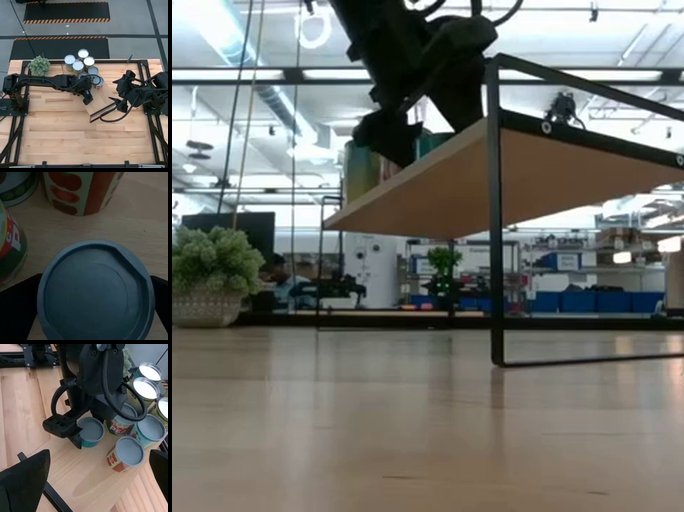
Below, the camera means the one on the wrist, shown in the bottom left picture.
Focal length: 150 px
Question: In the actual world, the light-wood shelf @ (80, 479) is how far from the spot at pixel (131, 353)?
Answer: 247.9cm

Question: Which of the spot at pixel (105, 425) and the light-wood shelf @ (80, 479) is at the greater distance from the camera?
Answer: the spot at pixel (105, 425)

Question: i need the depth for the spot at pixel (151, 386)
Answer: 36.1cm

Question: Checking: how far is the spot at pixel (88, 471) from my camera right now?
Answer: 32.8cm

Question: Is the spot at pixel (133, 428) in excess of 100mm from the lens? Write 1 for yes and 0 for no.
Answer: 1

